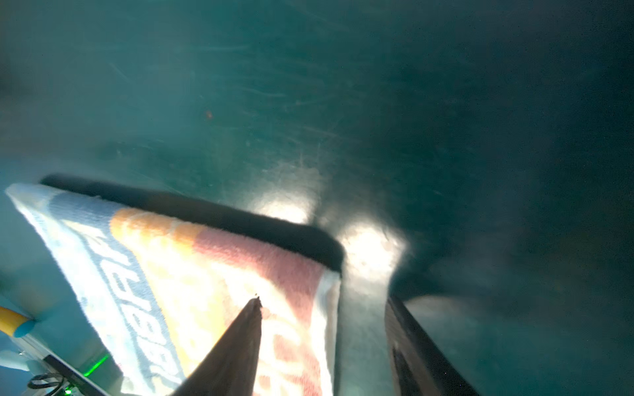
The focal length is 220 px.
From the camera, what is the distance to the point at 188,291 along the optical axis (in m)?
0.123

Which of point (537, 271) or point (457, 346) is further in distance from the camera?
point (457, 346)

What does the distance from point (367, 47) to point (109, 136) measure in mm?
141

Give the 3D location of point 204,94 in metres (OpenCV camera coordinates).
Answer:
(-0.046, -0.035, 0.090)

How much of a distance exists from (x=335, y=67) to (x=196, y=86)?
0.190 feet

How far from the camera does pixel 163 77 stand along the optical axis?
0.094 meters

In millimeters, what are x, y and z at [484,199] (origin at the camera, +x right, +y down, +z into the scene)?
(51, 4, 68)

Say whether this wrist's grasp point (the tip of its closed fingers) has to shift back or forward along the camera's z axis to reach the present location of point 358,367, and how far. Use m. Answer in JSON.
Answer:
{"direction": "forward", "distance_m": 0.025}

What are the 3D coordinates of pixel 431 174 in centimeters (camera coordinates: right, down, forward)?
(3.6, -0.3, 7.1)

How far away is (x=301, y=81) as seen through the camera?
0.074m

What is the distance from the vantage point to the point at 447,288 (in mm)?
84

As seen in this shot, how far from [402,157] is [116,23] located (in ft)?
0.412

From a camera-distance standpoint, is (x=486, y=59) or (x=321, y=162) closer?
(x=486, y=59)

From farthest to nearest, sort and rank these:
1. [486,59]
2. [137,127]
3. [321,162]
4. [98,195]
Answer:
[98,195] → [137,127] → [321,162] → [486,59]

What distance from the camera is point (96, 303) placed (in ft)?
0.592

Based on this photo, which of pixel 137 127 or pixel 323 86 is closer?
pixel 323 86

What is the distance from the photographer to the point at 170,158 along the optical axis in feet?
0.363

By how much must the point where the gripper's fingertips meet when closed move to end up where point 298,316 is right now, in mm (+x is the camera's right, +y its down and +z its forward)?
(-7, 3, 1)

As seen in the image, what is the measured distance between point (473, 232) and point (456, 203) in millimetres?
11

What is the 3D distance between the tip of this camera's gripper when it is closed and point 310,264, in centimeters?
1.9

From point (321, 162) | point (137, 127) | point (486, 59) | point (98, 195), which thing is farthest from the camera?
point (98, 195)

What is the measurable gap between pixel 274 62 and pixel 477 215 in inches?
3.19

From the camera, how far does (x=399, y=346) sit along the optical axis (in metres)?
0.080

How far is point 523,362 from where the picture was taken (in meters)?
0.084

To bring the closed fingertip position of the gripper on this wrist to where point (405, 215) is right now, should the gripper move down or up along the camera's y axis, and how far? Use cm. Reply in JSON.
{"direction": "up", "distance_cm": 4.0}

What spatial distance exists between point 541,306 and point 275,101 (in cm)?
11.2

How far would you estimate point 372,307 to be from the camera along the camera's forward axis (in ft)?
0.328
